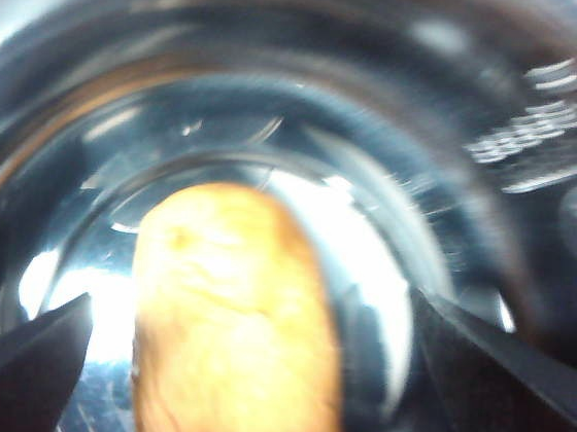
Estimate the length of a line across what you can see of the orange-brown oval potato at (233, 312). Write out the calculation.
True span ~ 4.4 cm
Edge pixels: (137, 312), (329, 312)
Span in pixels = 329 - 137 = 192 px
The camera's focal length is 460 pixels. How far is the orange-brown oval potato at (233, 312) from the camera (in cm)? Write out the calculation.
Depth = focal length * true span / span in pixels = 460 * 4.4 / 192 = 10.5 cm
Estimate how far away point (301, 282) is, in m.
0.11
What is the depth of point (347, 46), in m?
0.13
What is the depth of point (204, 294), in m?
0.10
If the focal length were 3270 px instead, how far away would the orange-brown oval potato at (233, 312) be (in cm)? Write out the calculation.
Depth = focal length * true span / span in pixels = 3270 * 4.4 / 192 = 74.9 cm
